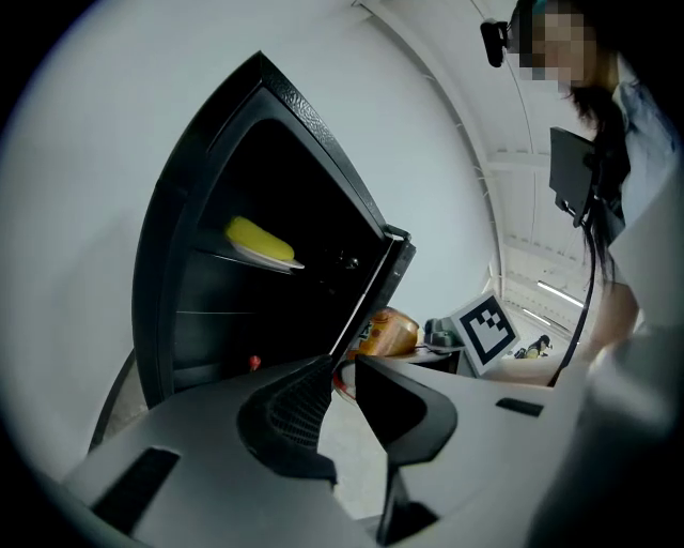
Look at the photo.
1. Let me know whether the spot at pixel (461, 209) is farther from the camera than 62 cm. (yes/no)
yes
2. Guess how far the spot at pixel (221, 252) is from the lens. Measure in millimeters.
About 204 mm from the camera.
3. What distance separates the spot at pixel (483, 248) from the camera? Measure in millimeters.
I'd say 2164 mm.
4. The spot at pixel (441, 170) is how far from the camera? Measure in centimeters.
Depth: 113.2 cm.
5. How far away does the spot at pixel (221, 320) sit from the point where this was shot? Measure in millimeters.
Roughly 389 mm from the viewpoint.
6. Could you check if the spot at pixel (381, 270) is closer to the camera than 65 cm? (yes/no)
yes
